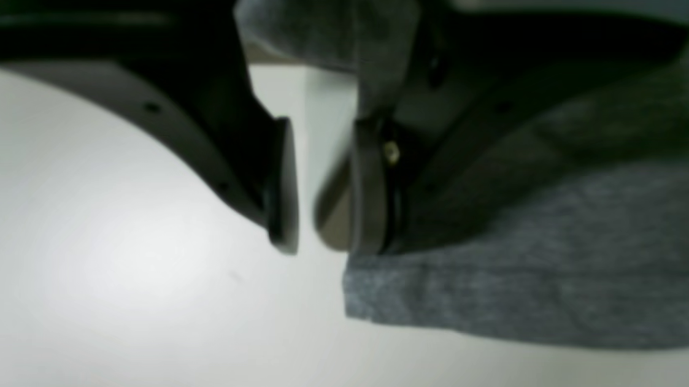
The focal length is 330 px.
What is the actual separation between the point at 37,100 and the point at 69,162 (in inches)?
1.62

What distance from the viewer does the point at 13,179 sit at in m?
0.158

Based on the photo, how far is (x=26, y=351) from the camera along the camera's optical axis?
0.145 meters

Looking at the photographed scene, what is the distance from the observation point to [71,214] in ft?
0.498

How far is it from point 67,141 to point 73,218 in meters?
0.039

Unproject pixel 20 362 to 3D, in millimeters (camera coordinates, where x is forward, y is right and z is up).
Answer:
(144, -152, -80)

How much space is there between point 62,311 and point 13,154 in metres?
0.085

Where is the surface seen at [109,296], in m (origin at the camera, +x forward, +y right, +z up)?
(0.146, -0.108, -0.047)

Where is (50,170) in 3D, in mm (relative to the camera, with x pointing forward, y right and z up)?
(156, -144, 11)

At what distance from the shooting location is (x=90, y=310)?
14.6 cm

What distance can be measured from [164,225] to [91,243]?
0.116 feet

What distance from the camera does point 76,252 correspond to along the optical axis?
149 millimetres

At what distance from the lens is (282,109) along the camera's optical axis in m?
0.148

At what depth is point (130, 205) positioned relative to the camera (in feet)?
0.495

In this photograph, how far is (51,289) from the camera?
0.147m

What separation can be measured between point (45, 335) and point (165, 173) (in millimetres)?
93

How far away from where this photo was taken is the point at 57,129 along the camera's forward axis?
16.0 cm

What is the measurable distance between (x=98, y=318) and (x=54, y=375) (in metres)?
0.034
